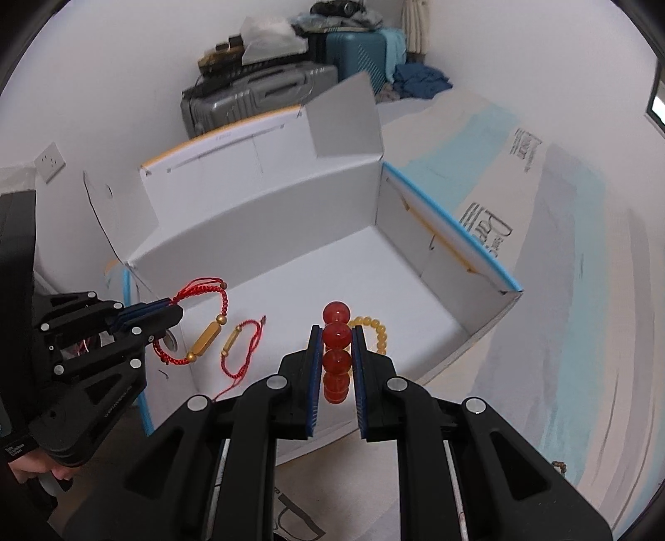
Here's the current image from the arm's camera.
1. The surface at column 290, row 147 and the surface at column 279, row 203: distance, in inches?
9.7
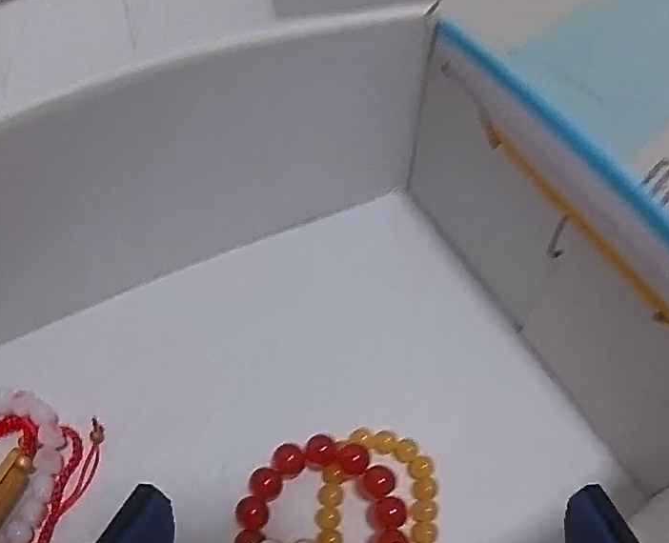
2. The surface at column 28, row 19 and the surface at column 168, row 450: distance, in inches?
13.3
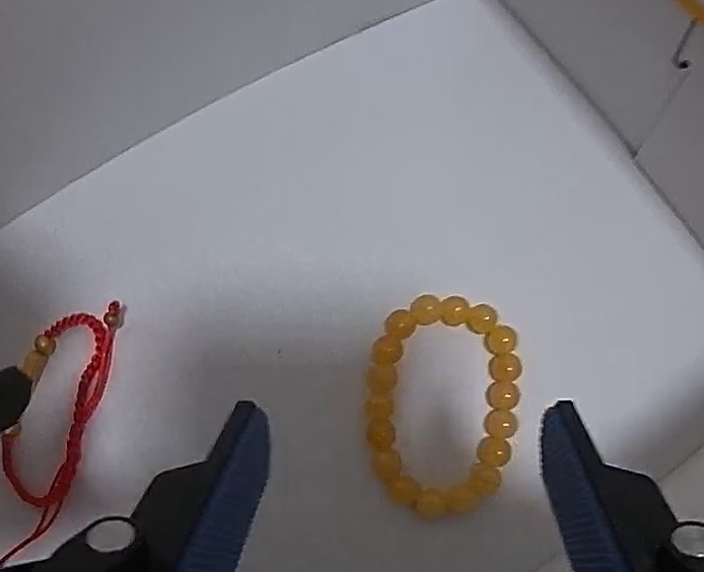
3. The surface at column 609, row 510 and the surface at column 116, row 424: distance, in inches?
7.3
